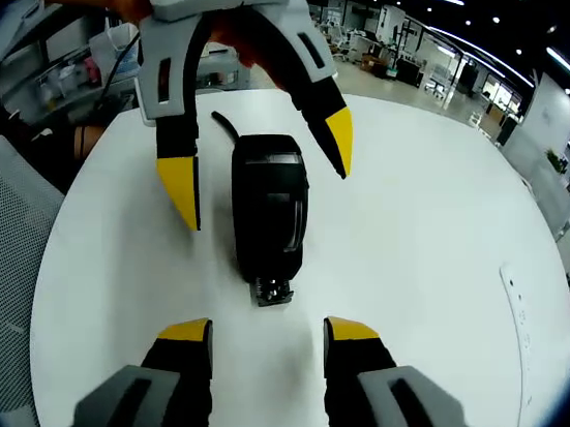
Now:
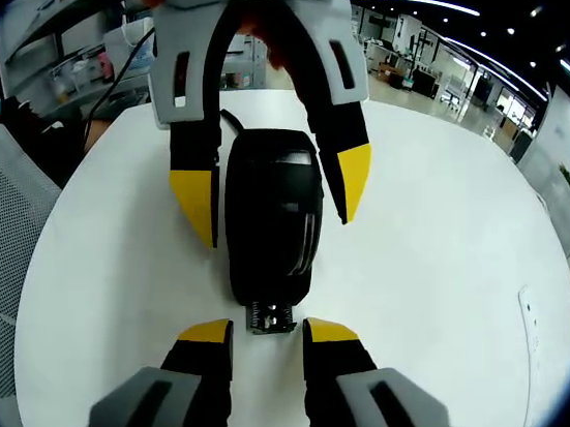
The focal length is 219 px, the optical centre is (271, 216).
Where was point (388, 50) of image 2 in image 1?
[371, 40]
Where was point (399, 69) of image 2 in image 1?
[383, 59]
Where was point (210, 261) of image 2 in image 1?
[210, 242]
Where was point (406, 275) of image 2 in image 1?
[391, 250]
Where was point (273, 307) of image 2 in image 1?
[273, 281]
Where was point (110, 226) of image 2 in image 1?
[115, 224]
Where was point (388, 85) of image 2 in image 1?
[372, 75]
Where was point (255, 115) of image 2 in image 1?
[243, 113]
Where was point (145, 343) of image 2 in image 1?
[157, 327]
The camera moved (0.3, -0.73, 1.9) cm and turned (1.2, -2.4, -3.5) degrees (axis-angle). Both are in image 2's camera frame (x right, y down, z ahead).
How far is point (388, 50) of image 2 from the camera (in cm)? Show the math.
In image 1: (371, 40)
Lens distortion: too large to triangulate
Depth ≈ 307.8 cm
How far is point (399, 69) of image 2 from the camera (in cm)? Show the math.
In image 1: (383, 59)
Lens distortion: too large to triangulate
Depth ≈ 306.2 cm
